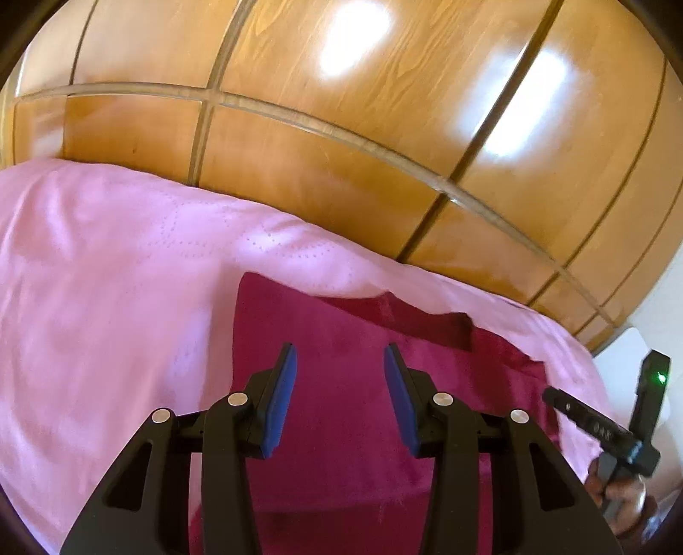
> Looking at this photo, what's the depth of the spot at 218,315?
0.218 m
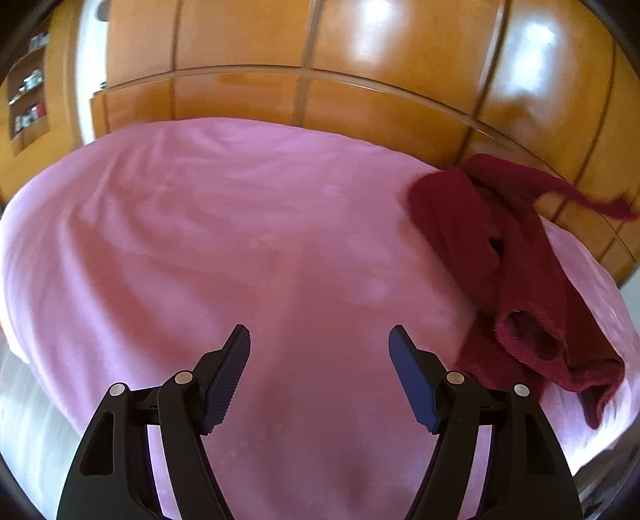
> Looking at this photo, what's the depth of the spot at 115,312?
0.136 m
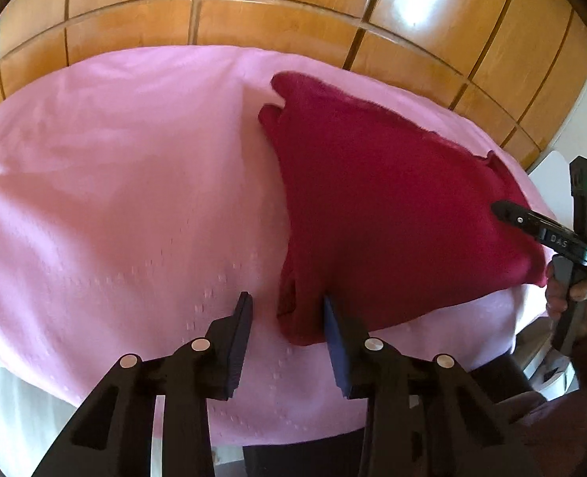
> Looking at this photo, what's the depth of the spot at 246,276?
0.119 m
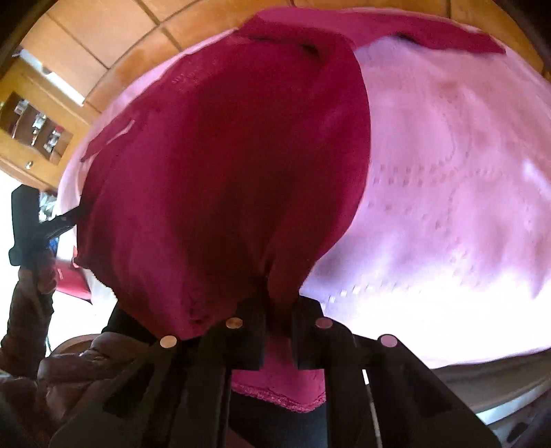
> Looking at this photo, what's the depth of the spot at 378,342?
0.068 m
